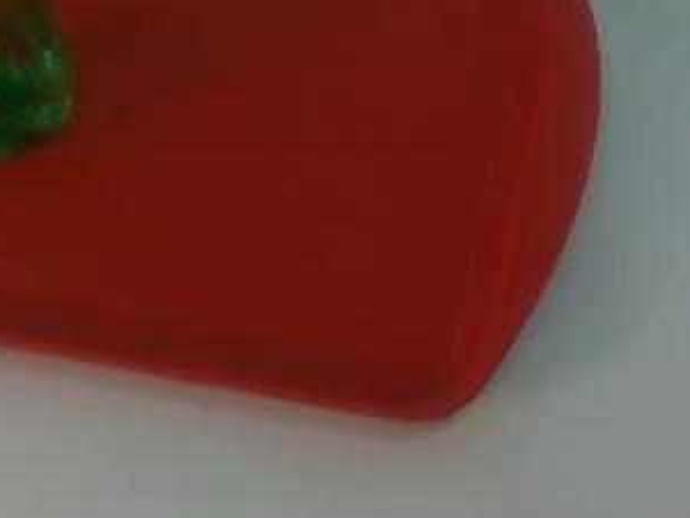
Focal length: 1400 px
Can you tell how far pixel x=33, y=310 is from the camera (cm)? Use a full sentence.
By my estimate, pixel x=33, y=310 is 49.1 cm from the camera.

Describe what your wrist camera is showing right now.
A red tray with a rounded corner lies on a pale surface, with a shiny green object partly visible at the left edge.

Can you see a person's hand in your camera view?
No, there isn't one.

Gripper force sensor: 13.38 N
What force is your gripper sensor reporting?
The gripper force sensor reads 13.38 N.

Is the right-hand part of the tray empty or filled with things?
Empty

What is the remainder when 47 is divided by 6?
The remainder is 5.

